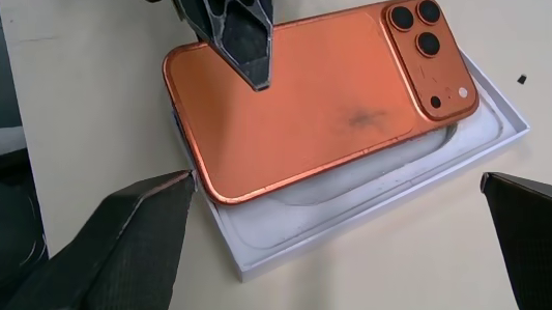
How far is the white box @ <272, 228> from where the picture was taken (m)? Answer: approx. 0.189 m
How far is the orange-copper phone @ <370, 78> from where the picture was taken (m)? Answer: approx. 0.200 m
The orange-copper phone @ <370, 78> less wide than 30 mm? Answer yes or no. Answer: no
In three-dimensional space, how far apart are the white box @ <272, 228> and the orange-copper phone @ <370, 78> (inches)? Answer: approx. 3.4 in
